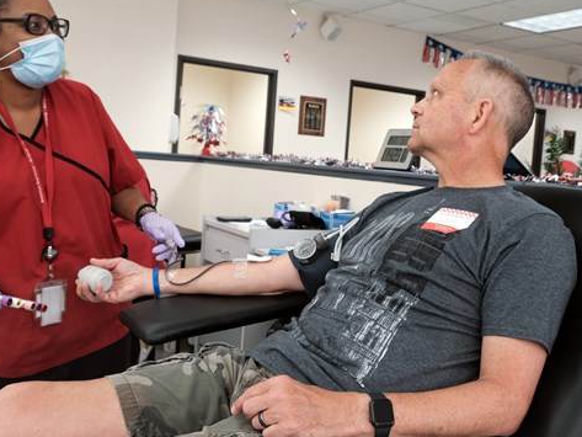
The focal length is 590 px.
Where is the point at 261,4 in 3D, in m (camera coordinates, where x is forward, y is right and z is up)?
(5.71, -0.29, 2.11)

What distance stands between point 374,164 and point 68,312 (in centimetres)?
163

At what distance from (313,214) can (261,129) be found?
4.84m

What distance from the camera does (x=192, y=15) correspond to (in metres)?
5.33

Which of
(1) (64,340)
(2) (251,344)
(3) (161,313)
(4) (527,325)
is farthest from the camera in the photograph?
(2) (251,344)

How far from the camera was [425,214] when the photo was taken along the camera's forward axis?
3.85 ft

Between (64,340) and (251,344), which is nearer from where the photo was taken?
(64,340)

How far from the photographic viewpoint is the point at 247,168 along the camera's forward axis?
3841 millimetres

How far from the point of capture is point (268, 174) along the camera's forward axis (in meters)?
3.57

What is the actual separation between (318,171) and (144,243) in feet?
3.72

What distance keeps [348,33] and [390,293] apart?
18.3ft

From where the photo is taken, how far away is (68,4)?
4.39 metres

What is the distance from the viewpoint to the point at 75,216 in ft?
4.42

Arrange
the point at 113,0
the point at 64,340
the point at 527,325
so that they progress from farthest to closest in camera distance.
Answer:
the point at 113,0, the point at 64,340, the point at 527,325

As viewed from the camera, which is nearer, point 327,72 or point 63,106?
point 63,106

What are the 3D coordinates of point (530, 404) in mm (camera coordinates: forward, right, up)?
(923, 375, -290)

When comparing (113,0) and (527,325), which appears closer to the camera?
(527,325)

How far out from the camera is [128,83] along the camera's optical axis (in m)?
4.72

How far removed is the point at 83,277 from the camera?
124 cm

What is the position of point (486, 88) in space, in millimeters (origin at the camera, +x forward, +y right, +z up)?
(1229, 414, 276)

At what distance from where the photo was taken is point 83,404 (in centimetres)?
100

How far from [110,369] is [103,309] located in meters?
0.17

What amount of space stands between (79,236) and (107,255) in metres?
0.11
